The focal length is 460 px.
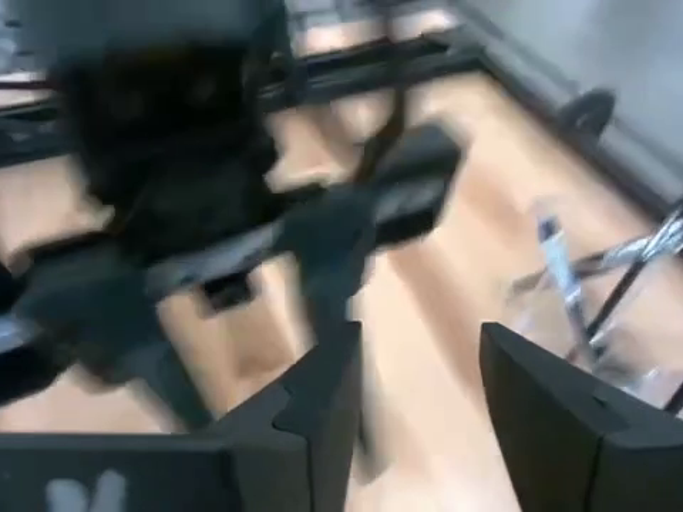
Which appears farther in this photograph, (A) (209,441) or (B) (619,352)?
(B) (619,352)

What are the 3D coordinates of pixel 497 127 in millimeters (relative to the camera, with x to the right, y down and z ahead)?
(164, -135, 470)

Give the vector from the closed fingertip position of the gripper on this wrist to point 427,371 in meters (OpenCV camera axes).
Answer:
(0.037, 0.056, 0.185)

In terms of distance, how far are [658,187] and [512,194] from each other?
128 millimetres

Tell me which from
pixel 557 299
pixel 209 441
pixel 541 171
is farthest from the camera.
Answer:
pixel 541 171

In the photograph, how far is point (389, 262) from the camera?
354 mm

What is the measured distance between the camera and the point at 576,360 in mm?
289

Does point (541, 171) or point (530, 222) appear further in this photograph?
point (541, 171)

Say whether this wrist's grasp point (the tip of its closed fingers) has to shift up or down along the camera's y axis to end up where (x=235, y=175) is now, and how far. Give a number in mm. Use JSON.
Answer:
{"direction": "up", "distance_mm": 43}

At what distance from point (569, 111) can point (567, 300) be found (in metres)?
0.27

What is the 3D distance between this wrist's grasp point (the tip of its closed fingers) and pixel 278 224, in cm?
6.2

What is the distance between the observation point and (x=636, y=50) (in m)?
2.37

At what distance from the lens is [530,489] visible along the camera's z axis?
0.08 meters

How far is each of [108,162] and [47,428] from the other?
0.22m

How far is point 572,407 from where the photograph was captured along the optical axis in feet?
0.21

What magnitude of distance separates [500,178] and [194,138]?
344 mm

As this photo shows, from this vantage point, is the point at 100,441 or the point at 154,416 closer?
the point at 100,441

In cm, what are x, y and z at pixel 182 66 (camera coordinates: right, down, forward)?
(-3.9, -4.7, 11.7)

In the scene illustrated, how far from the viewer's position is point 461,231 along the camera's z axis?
375 millimetres

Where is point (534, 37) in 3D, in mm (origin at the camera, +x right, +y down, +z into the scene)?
(1073, -1215, 2472)

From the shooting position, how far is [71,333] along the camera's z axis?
12.0 cm

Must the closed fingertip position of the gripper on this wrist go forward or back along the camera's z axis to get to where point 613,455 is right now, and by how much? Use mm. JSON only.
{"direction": "back", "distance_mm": 55}

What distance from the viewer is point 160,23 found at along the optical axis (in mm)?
107

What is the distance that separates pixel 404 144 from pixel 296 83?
0.39m

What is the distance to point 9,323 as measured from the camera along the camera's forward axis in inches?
4.99

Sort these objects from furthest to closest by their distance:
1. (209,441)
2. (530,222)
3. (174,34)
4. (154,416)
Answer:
(530,222)
(154,416)
(174,34)
(209,441)

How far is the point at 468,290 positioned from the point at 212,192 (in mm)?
237
